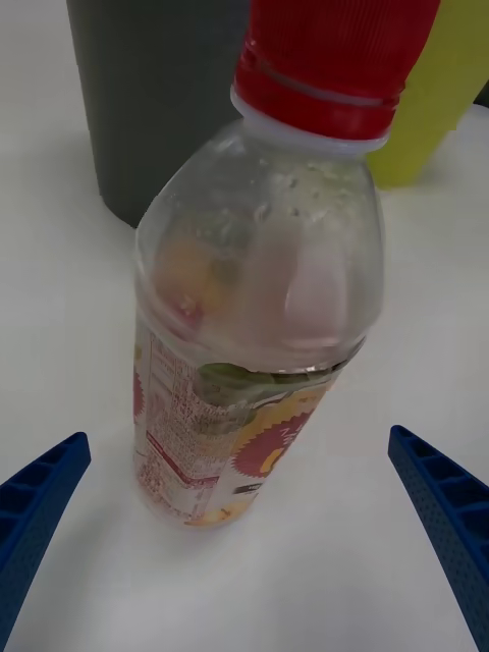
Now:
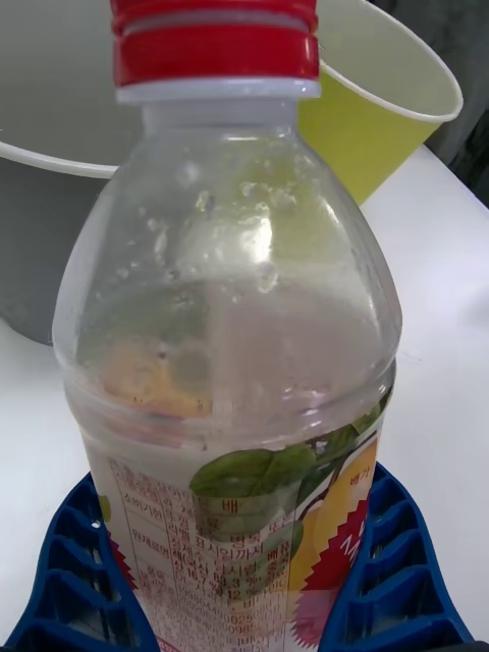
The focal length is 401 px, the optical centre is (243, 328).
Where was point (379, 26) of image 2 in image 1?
out of view
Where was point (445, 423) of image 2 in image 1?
out of view
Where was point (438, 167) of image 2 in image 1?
out of view
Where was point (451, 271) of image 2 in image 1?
out of view
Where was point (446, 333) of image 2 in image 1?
out of view
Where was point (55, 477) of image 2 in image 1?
hidden
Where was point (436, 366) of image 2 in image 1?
out of view
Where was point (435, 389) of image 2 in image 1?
out of view
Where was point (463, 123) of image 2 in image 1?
out of view
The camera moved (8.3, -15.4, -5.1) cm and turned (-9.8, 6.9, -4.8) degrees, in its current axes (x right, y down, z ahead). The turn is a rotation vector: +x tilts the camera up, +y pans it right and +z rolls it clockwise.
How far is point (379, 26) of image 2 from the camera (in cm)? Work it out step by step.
Match in image 1: out of view, so can't triangulate
Depth ≈ 42.2 cm
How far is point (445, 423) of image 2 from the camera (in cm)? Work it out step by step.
Match in image 1: out of view, so can't triangulate
Depth ≈ 46.2 cm
